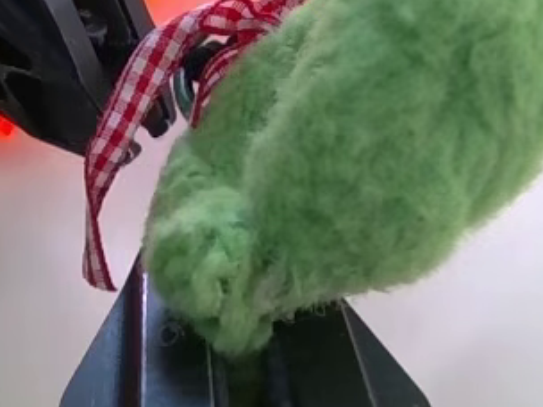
The spot at pixel (359, 40) appears at a camera distance of 6 centimetres.
In camera coordinates, the spot at pixel (225, 188) has a depth of 8 centimetres.
From the look of it, the spot at pixel (225, 161) is 8 centimetres from the camera.
The camera is separated from the spot at pixel (513, 182) by 7 centimetres.
